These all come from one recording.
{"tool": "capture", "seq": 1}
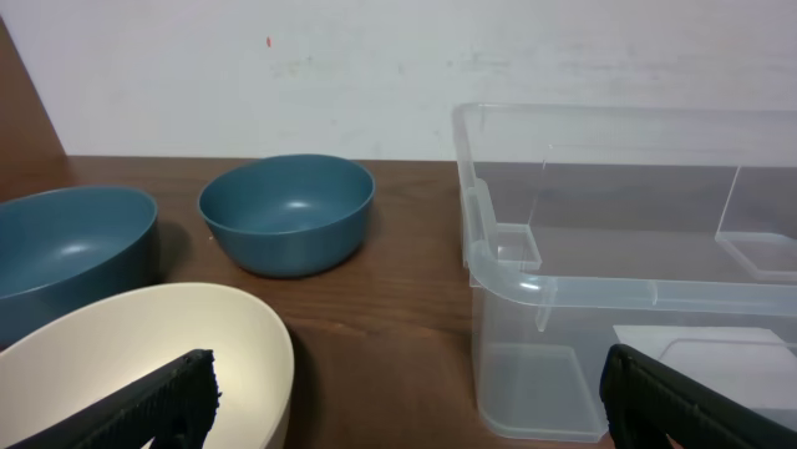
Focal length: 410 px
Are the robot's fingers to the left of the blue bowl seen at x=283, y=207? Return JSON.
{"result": false}
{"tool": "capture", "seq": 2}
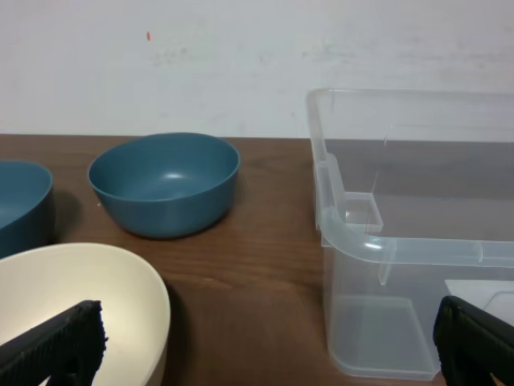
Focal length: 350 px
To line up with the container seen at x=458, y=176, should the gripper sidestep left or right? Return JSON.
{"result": "right"}
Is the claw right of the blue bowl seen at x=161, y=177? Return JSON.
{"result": true}
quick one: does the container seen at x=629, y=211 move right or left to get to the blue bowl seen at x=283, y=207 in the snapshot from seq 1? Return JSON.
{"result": "left"}
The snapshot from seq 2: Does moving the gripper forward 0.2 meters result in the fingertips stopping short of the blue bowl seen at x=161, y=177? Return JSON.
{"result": true}
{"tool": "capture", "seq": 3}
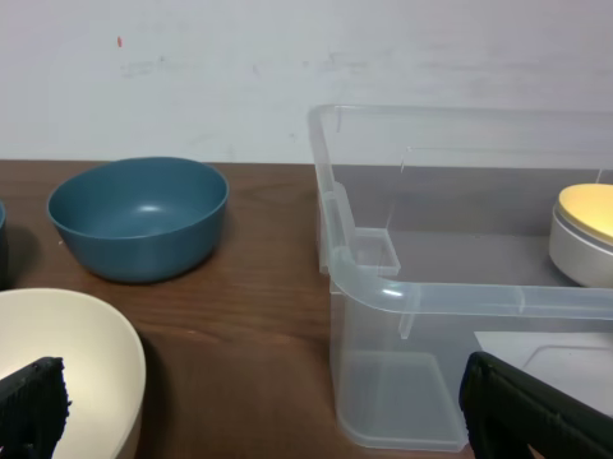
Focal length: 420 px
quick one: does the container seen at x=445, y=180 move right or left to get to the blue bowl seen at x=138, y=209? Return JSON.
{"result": "left"}
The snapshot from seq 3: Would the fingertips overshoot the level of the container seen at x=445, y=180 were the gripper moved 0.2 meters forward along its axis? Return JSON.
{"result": false}
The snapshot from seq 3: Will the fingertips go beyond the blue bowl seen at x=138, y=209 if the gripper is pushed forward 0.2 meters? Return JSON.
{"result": false}
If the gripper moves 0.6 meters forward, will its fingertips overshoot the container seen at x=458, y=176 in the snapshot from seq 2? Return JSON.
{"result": true}
